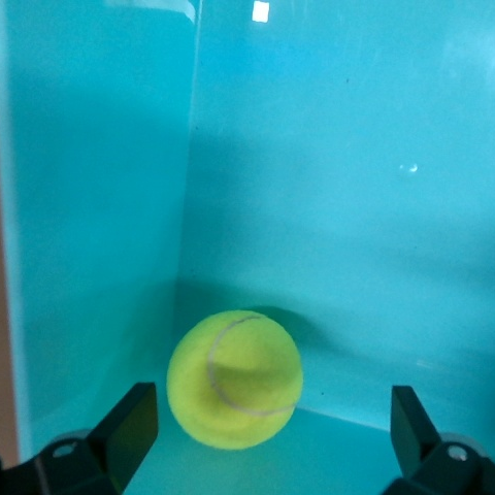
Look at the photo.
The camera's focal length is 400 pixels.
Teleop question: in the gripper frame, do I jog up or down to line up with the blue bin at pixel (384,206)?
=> Up.
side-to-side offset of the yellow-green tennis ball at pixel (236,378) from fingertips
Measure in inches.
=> 0.7in left.
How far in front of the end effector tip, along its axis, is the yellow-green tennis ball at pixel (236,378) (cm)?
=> ~0.9cm.
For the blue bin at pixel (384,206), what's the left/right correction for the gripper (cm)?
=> 5.0cm right.
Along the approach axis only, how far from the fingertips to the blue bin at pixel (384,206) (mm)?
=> ~38mm.
